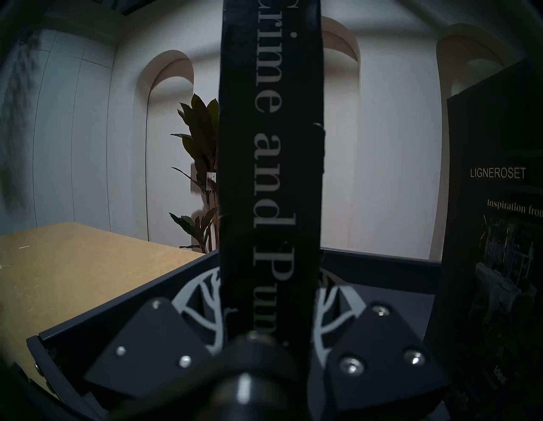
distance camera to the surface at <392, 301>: 0.291 m
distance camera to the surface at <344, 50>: 1.346 m
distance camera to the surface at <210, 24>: 1.481 m
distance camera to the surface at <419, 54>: 1.026 m
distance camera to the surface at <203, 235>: 1.503 m
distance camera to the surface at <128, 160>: 1.959 m
